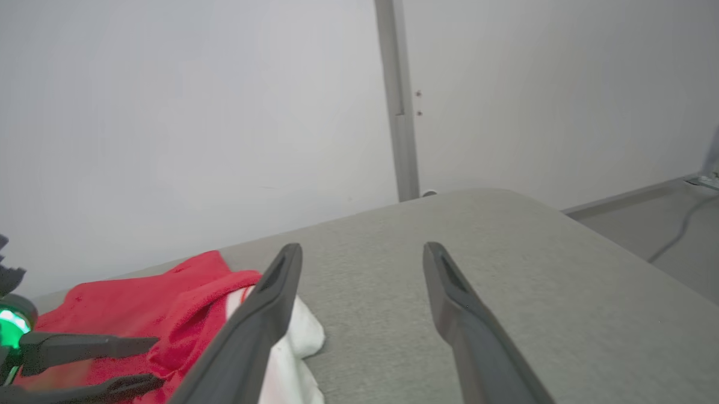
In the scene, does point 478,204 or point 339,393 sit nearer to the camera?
point 339,393

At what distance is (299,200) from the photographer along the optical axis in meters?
0.550

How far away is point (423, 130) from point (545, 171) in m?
0.343

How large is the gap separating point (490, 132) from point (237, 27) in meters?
0.521

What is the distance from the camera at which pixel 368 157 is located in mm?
552

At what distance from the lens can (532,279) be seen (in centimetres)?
27.3

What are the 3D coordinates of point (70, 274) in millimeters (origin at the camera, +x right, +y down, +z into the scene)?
(-514, 130, 500)

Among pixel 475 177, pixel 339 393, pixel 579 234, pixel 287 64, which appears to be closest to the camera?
pixel 339 393

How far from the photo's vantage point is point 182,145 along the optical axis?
468mm

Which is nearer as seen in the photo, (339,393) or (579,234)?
(339,393)

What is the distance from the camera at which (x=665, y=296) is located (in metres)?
0.237

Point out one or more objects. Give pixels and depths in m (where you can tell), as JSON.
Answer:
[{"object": "garment", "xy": [169, 290]}, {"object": "grey upright post", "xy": [394, 92], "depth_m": 0.545}]

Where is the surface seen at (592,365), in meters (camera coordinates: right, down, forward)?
(0.161, 0.113, 0.202)

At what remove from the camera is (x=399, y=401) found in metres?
0.199

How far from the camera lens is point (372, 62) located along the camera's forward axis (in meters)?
0.493

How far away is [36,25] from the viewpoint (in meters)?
0.367

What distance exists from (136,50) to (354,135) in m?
0.351

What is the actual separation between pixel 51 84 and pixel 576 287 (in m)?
0.694
